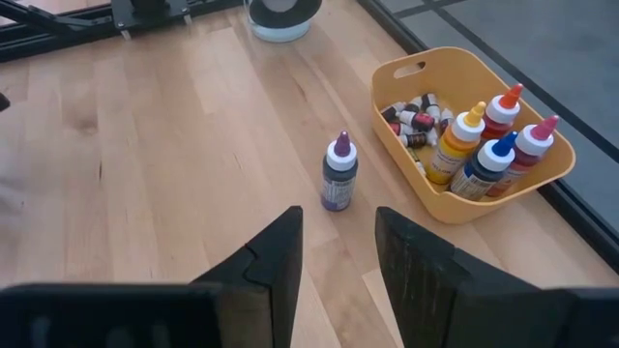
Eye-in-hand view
<question>Say the red-labelled bottle near (501, 110) is blown rightward. Does it drift toward the middle or the edge of the image?</question>
<answer>the edge</answer>
<question>Should a centred tool travel towards or away from the left side of the frame to grab the red-labelled bottle near (501, 110)?</question>
<answer>away from</answer>
